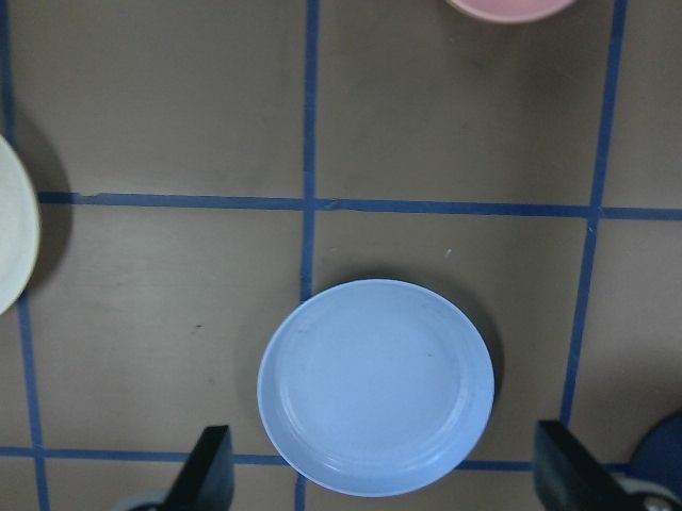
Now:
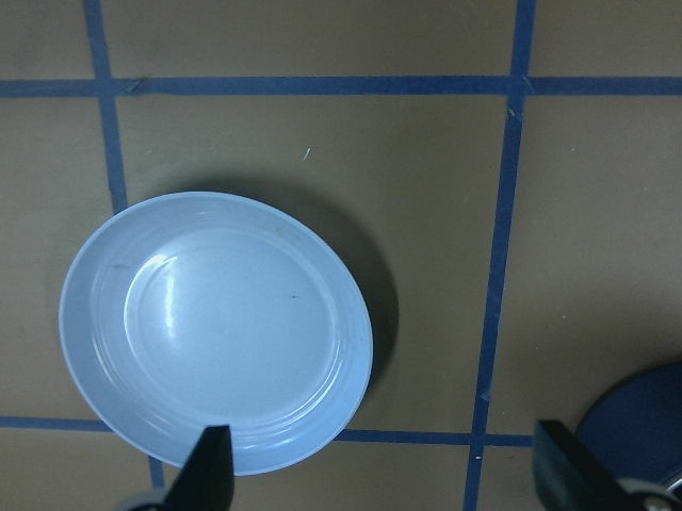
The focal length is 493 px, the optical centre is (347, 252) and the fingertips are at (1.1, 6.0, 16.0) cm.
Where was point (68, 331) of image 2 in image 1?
[263, 381]
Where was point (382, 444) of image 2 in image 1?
[485, 472]
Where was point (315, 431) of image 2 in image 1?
[438, 462]
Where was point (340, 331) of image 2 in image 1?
[463, 381]
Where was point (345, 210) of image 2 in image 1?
[472, 292]
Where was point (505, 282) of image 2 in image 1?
[582, 345]
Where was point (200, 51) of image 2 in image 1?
[381, 183]
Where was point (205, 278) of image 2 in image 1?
[364, 341]
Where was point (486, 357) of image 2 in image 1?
[566, 401]
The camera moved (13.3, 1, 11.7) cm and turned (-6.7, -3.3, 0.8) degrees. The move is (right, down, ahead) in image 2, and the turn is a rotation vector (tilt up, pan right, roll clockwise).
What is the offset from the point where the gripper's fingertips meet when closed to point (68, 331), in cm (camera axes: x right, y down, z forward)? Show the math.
Same point in image 1: (263, 381)
Lens distortion: small
Without the rotation = (263, 381) rotated by (6.7, 3.3, -0.8) degrees = (295, 321)
Shift in x = 295 - 68 = 227 px
Pixels from centre = 295 - 347 = -52 px
Depth = (focal length · move right - pixels from centre · move ahead) / shift = (493 · 13.3 - (-52) · 11.7) / 227 = (6556.9 - (-608.4)) / 227 = 7165.3 / 227 = 31.6 cm
Right of the camera = (x - centre x) · depth / focal length = (68 - 347) · 31.6 / 493 = -17.9 cm
Down from the camera = (y - centre y) · depth / focal length = (331 - 252) · 31.6 / 493 = 5.1 cm
Offset = (right, down, depth) - fingertips = (-17.9, 5.1, 31.6) - (1.1, 6.0, 16.0) = (-19.0, -0.9, 15.6) cm
Would the fingertips close on that exact spot? no
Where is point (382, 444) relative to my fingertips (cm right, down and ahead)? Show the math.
Same point in image 1: (485, 472)
Lens distortion: small
Without the rotation = (485, 472) rotated by (6.7, 3.3, -0.8) degrees = (512, 407)
Shift in x = 512 - 382 = 130 px
Pixels from centre = 512 - 347 = 165 px
Depth = (focal length · move right - pixels from centre · move ahead) / shift = (493 · 13.3 - 165 · 11.7) / 130 = (6556.9 - 1930.5) / 130 = 4626.4 / 130 = 35.6 cm
Right of the camera = (x - centre x) · depth / focal length = (382 - 347) · 35.6 / 493 = 2.5 cm
Down from the camera = (y - centre y) · depth / focal length = (444 - 252) · 35.6 / 493 = 13.9 cm
Offset = (right, down, depth) - fingertips = (2.5, 13.9, 35.6) - (1.1, 6.0, 16.0) = (1.4, 7.9, 19.6) cm
Would the fingertips close on that exact spot? no
